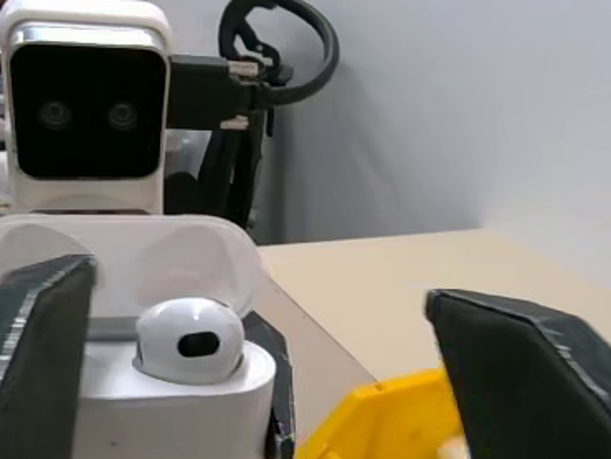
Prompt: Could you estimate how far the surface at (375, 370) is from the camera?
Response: The camera is 57.0 cm from the surface at (375, 370).

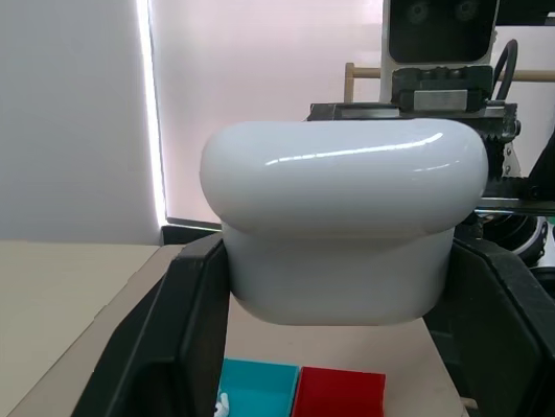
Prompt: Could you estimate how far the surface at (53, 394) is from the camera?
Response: The camera is 36.6 cm from the surface at (53, 394).

